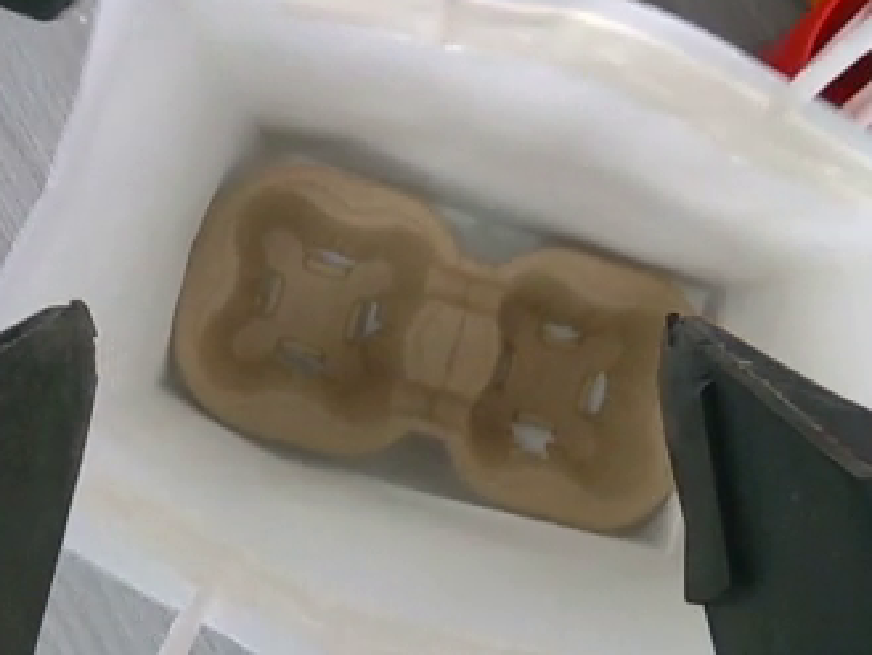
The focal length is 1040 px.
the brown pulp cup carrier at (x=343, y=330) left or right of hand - left
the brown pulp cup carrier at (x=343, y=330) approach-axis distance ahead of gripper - 164 millimetres
